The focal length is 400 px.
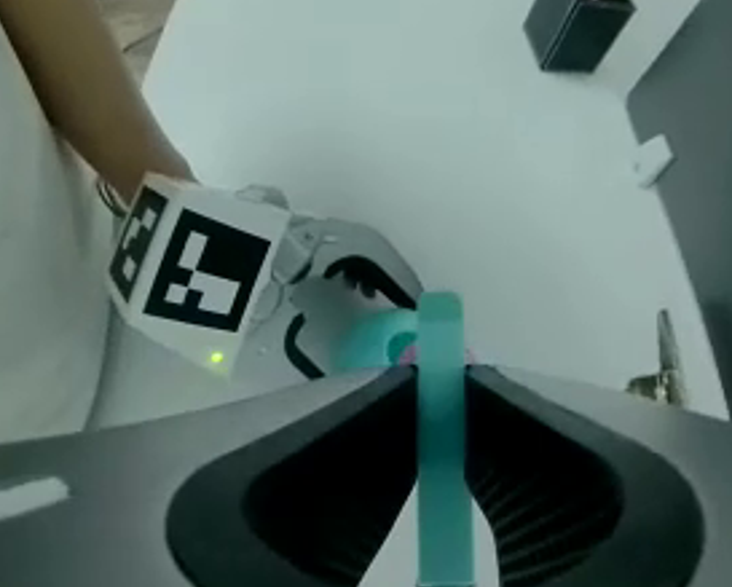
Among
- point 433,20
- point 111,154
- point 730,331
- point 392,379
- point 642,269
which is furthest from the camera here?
point 433,20

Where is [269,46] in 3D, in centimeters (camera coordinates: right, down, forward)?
(-12.3, -27.4, 40.8)

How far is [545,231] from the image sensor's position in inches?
14.67

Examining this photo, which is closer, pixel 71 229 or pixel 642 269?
pixel 71 229

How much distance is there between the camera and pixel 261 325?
254 millimetres

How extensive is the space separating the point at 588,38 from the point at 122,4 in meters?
1.806

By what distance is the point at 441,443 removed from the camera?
115mm

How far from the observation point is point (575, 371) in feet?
1.133

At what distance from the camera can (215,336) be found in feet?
0.682

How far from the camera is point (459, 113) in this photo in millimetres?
397

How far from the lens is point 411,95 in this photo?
40.1 cm

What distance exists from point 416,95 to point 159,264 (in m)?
0.336

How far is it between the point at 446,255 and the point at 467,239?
0.088 ft

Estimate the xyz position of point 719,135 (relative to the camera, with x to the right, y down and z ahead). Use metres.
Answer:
(0.322, -0.122, 0.261)

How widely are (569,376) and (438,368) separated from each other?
287 millimetres

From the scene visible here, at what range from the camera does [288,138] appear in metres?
0.384

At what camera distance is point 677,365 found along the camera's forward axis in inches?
13.12

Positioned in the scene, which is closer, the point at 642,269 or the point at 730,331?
the point at 730,331

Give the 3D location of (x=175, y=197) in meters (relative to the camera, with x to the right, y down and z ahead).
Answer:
(-0.085, -0.038, 0.172)

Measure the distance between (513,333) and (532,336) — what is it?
0.059ft

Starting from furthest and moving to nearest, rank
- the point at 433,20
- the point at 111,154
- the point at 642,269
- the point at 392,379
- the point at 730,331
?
the point at 433,20 > the point at 642,269 > the point at 730,331 > the point at 111,154 > the point at 392,379

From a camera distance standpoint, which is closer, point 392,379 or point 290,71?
point 392,379

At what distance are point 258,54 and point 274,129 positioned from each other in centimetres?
11.0
